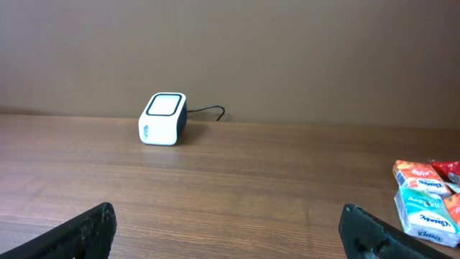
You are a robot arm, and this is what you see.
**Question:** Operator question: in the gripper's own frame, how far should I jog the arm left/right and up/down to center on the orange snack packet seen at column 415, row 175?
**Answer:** Right 11.6 inches, down 5.8 inches

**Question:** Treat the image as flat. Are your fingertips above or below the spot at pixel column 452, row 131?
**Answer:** Below

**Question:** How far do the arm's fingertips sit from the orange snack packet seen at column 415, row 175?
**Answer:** Around 15.9 inches

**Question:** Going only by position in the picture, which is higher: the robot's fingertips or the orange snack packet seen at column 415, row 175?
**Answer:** The orange snack packet seen at column 415, row 175

